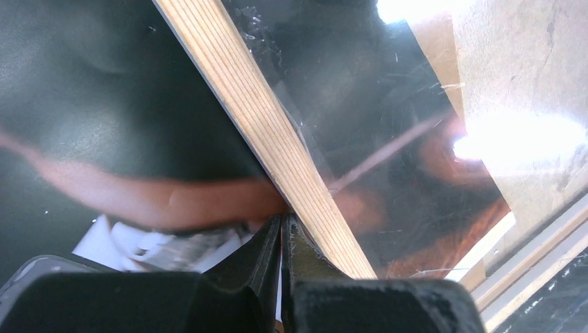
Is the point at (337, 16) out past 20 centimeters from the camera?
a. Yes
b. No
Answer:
b. No
